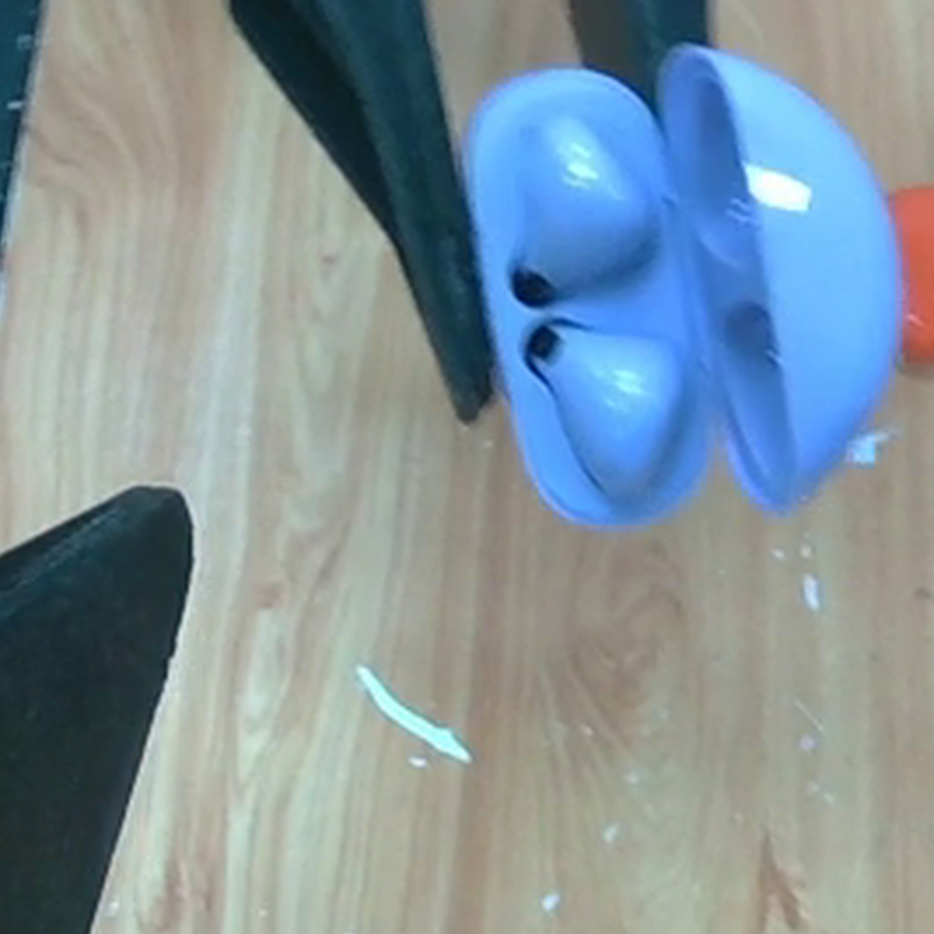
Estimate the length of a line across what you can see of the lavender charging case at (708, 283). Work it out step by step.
Physical span ≈ 4.1 cm
Edges: (492, 319), (895, 252)
Apparent span = √((895 − 492)² + (319 − 252)²) = 409 px
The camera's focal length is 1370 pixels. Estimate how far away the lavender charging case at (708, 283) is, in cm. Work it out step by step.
Depth = focal length × physical span / apparent span = 1370 × 4.1 / 409 = 13.7 cm
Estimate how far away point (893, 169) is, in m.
0.394
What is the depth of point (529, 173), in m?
0.137
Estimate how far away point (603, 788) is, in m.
0.334
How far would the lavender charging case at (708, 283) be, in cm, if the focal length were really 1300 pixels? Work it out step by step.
Depth = focal length × physical span / apparent span = 1300 × 4.1 / 409 = 13.0 cm
